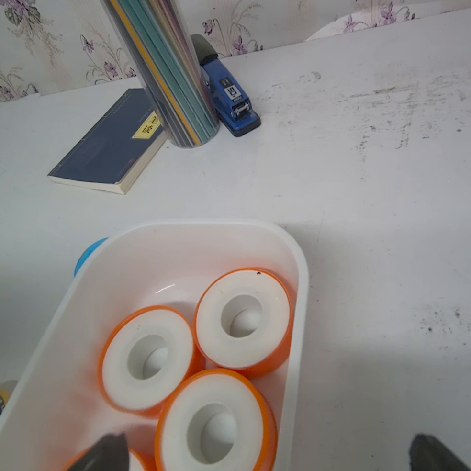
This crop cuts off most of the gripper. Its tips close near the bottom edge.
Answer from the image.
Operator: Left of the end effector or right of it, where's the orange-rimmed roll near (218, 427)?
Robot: left
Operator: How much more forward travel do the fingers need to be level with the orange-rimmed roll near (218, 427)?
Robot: 8.1 centimeters or so.
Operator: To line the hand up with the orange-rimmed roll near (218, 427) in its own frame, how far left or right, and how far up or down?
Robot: Shift 2.9 centimeters to the left and 9.1 centimeters down.
